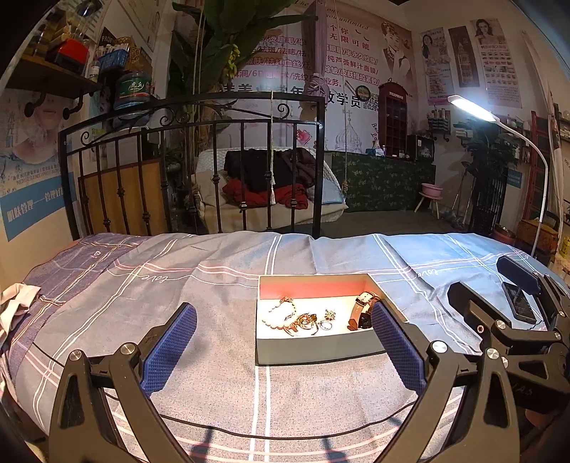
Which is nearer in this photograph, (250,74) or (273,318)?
(273,318)

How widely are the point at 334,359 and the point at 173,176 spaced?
230.3cm

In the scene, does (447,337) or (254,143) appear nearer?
(447,337)

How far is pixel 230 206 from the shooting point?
1491 millimetres

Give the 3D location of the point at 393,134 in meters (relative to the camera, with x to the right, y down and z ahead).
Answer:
(1.618, -1.583, 2.699)

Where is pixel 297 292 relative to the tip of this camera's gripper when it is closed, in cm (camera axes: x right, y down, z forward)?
(2.3, 5.8, 24.9)

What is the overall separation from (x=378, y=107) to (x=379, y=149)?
0.781m

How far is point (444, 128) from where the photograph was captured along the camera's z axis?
231.7cm

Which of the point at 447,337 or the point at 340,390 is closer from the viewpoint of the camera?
the point at 340,390

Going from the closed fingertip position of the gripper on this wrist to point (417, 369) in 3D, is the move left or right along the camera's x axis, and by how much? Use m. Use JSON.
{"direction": "right", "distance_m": 0.046}

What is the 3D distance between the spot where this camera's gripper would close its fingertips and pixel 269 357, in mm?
150

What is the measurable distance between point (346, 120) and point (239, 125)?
143.7 centimetres

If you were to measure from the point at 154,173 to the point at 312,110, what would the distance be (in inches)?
88.04

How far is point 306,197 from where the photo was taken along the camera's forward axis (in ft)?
5.634

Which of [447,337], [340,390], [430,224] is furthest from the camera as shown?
[430,224]

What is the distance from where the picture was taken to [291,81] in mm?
2239

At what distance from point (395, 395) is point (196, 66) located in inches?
90.25

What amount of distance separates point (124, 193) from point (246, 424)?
99.0cm

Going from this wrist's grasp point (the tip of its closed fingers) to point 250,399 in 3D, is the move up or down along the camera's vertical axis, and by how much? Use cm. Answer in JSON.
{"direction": "down", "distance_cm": 14.0}

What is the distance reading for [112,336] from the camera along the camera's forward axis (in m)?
0.238

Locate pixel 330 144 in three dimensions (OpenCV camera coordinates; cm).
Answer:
(60.3, -127.5, 266.4)

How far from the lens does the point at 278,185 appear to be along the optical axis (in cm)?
160.3

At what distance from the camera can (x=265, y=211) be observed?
1.454m

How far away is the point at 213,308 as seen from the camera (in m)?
0.337

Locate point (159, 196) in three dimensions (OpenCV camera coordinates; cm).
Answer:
(-54.8, -19.0, 83.2)

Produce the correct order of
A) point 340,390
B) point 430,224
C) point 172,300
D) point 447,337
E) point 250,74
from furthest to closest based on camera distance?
point 430,224, point 250,74, point 172,300, point 447,337, point 340,390

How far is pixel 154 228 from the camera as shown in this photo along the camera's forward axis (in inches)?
34.21
